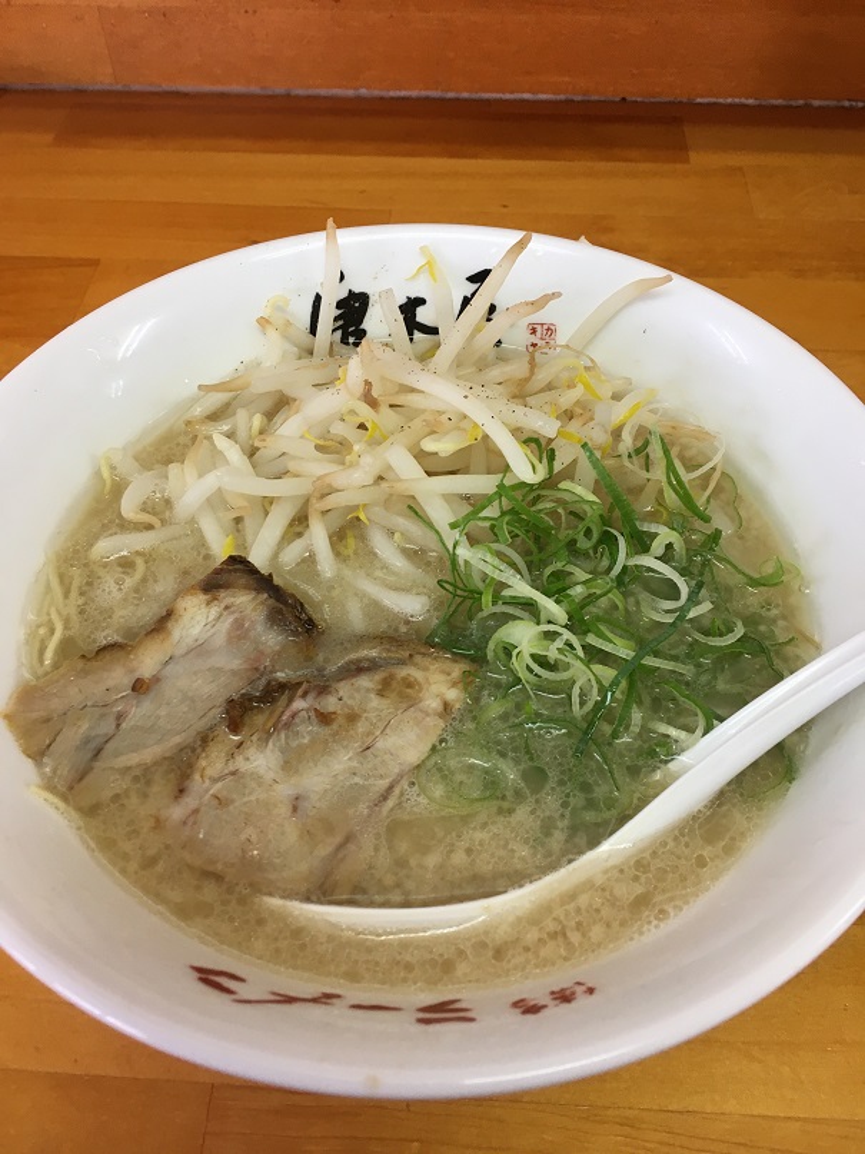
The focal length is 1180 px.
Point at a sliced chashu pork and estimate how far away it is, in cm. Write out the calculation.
Pixel: (316, 772)
Endpoints: (205, 867), (453, 658)
Span in the image = √((453 - 205)² + (867 - 658)²) = 324 px
Physical span ≈ 7.0 cm
Depth = focal length · physical span / span in the image = 1180 · 7.0 / 324 = 25.5 cm
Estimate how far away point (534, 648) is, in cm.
26.2
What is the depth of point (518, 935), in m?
0.238
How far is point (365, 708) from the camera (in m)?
0.261
